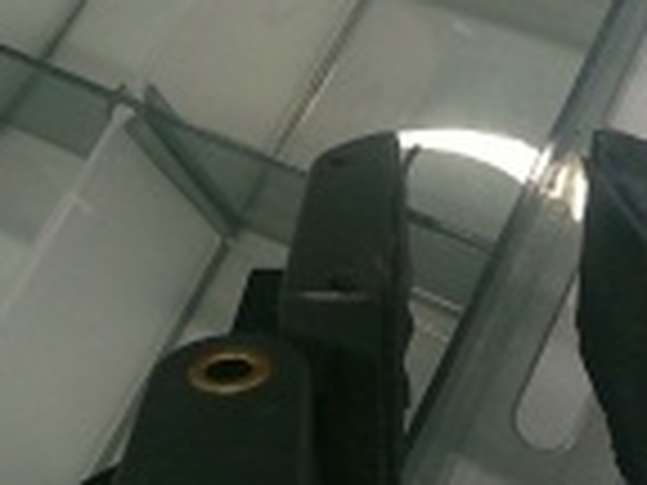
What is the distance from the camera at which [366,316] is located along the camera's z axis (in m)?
0.07

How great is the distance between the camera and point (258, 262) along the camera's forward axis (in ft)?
0.49

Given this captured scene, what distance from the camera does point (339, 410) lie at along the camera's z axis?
0.241 ft

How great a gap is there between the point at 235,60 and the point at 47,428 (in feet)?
0.18

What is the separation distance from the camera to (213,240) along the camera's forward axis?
14.9cm

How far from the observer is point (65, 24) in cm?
17.6

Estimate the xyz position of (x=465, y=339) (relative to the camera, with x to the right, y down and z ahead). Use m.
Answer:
(0.013, 0.008, 0.085)

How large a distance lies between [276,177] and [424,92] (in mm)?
48

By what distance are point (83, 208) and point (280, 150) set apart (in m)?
0.05

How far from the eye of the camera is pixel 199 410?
0.213 feet

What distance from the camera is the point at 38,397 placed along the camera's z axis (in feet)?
0.41

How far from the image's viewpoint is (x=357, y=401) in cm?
7.3

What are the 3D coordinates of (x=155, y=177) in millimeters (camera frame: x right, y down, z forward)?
(-21, -8, 128)

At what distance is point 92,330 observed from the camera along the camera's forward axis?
130mm

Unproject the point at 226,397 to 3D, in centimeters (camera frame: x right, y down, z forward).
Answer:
(-0.6, 1.0, 6.6)

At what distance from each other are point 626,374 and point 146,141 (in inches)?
2.56
